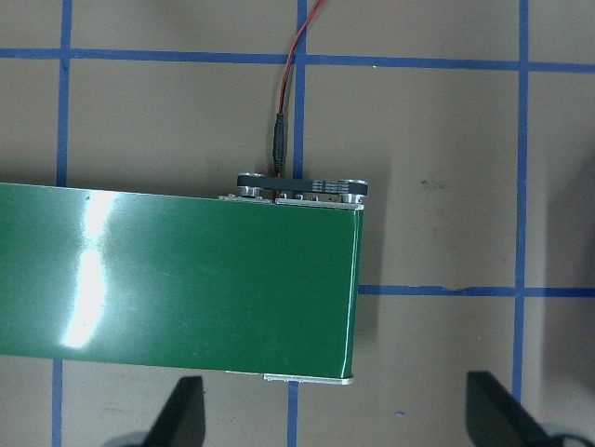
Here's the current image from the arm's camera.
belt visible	yes
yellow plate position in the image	not in view
